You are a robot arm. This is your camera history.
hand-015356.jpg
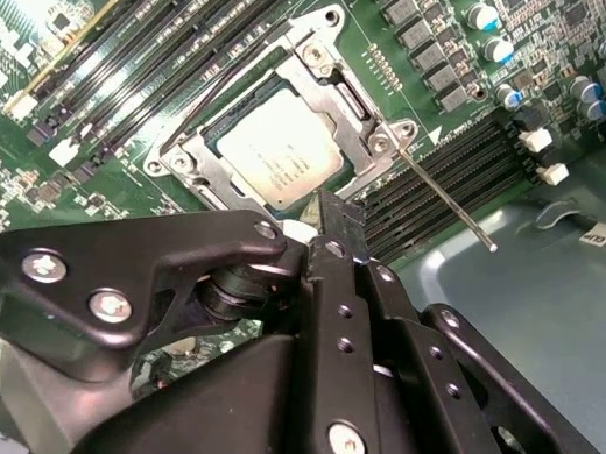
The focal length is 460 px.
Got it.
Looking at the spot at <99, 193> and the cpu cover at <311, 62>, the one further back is the spot at <99, 193>.
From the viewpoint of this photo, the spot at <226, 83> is 7 inches away.
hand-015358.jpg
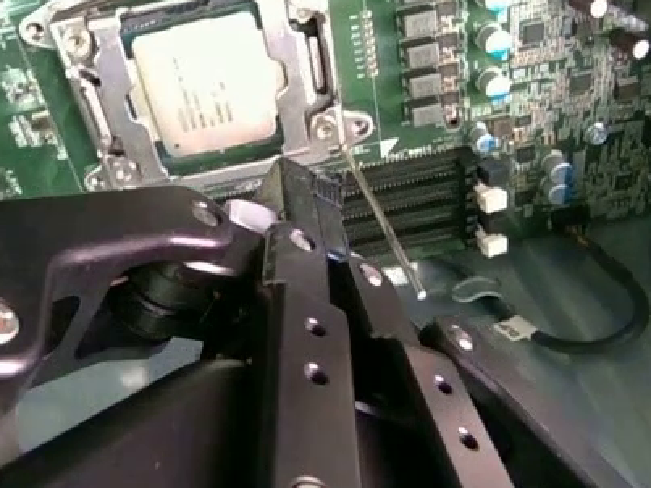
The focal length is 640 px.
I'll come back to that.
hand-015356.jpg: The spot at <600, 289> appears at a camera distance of 7 inches.
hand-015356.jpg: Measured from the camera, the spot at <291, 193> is 8 inches away.
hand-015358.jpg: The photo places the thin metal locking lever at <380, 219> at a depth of 9 inches.
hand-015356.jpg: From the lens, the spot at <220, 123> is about 7 inches away.
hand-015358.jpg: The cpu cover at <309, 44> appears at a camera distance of 8 inches.
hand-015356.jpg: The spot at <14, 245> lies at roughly 3 inches from the camera.
